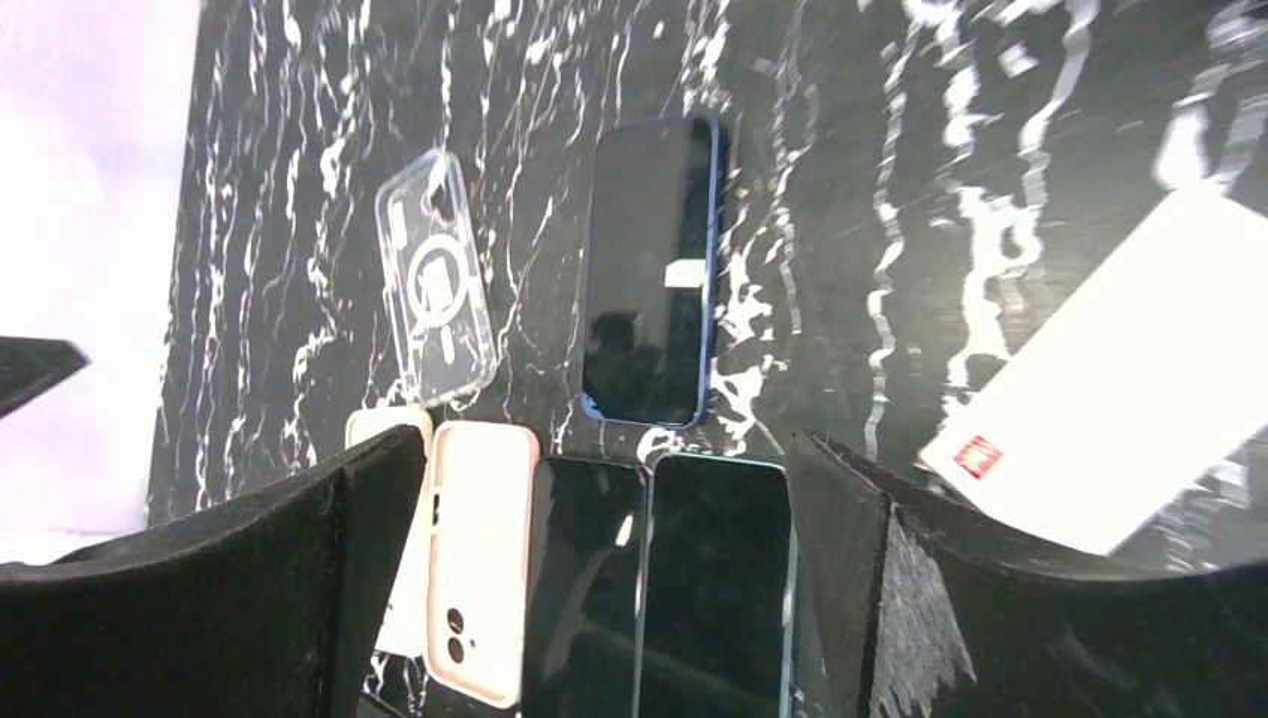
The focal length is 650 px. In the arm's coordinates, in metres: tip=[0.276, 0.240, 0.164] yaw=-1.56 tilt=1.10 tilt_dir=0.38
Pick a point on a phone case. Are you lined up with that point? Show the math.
Phone case: at (437, 310)
Spot straight below the gripper: (815, 436)
Gap right in the image ≈ -0.236 m
Gap up in the image ≈ 0.080 m
Image right, in the arm's axes = (cos(yaw), sin(yaw)) = (cos(-1.56), sin(-1.56)) = (0.011, -1.000)
Image up, in the arm's axes = (-sin(yaw), cos(yaw)) = (1.000, 0.011)
Move = gap right × image right + gap up × image up = -0.236 × (0.011, -1.000) + 0.080 × (1.000, 0.011) = (0.077, 0.237) m
Target = tip + move = (0.276, 0.240) + (0.077, 0.237) = (0.353, 0.477) m
Length of the move = √(0.077² + 0.237²) = 0.249 m
Lined up (within 0.02 m)? 0.249 ≥ 0.02, so no
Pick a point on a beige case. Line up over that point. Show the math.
Beige case: at (402, 631)
Spot straight below the gripper: (815, 436)
Gap right in the image ≈ -0.267 m
Gap up in the image ≈ -0.121 m
Image right, in the arm's axes = (cos(yaw), sin(yaw)) = (cos(-1.56), sin(-1.56)) = (0.011, -1.000)
Image up, in the arm's axes = (-sin(yaw), cos(yaw)) = (1.000, 0.011)
Move = gap right × image right + gap up × image up = -0.267 × (0.011, -1.000) + (-0.121) × (1.000, 0.011) = (-0.124, 0.266) m
Target = tip + move = (0.276, 0.240) + (-0.124, 0.266) = (0.152, 0.506) m
Length of the move = √((-0.124)² + 0.266²) = 0.293 m
Lined up to begin with (within 0.02 m)? 0.293 ≥ 0.02, so no
